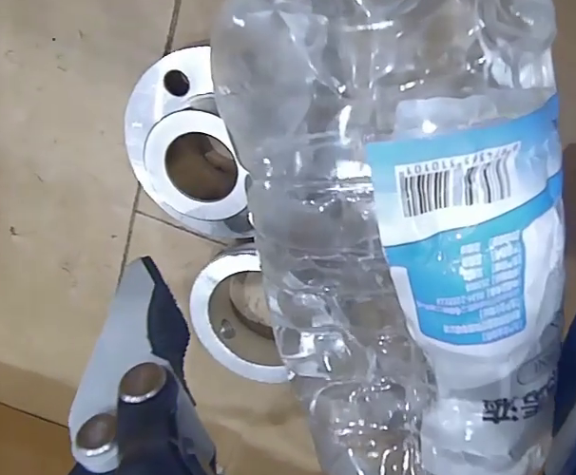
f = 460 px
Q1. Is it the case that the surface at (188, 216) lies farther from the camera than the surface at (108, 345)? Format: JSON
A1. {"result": true}

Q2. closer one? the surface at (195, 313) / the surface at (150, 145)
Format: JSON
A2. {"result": "surface at (150, 145)"}

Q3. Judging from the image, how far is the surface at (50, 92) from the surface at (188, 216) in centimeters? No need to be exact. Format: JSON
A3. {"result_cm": 6}

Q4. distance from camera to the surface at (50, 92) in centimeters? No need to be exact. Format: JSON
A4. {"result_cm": 15}

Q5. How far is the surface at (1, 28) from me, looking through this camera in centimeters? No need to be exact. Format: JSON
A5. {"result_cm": 15}

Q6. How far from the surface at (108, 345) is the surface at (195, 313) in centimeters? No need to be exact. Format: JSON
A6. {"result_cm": 6}

